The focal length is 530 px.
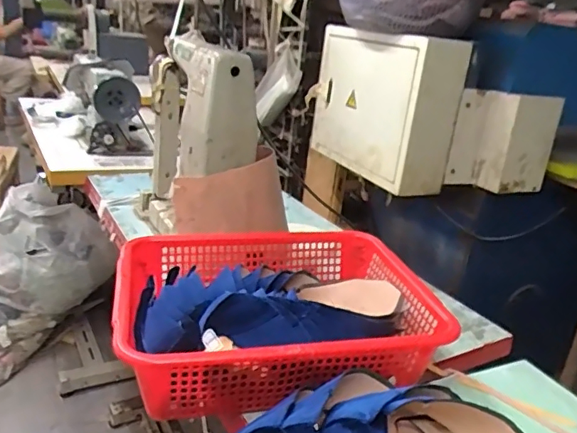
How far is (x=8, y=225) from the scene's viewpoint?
163.2cm

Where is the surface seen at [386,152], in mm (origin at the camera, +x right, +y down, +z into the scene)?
(247, -160, 1332)

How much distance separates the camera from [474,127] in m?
1.32

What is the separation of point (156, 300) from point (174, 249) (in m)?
0.14

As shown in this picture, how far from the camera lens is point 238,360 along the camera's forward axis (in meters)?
0.57

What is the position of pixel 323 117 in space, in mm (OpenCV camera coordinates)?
(105, -299, 1591)

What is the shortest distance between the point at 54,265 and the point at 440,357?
1.26m

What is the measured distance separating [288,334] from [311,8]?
2.01 meters

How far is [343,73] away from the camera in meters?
1.45

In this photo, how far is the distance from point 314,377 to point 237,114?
44.0 cm

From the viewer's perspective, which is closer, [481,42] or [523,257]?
[481,42]

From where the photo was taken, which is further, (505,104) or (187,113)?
(505,104)

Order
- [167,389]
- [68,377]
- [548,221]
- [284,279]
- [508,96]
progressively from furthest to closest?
1. [68,377]
2. [548,221]
3. [508,96]
4. [284,279]
5. [167,389]

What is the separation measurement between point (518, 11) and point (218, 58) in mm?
1130

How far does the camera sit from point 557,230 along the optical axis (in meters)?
1.45

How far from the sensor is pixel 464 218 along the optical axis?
1.40 metres

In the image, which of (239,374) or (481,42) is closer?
(239,374)

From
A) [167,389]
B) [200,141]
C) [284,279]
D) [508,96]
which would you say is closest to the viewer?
[167,389]

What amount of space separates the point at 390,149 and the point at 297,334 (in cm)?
77.8

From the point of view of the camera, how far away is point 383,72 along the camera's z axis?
51.04 inches

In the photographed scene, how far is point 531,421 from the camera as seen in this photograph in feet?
2.23

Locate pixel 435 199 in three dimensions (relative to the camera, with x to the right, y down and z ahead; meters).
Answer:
(0.382, -0.045, 1.371)

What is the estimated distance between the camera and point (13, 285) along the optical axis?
1.62m
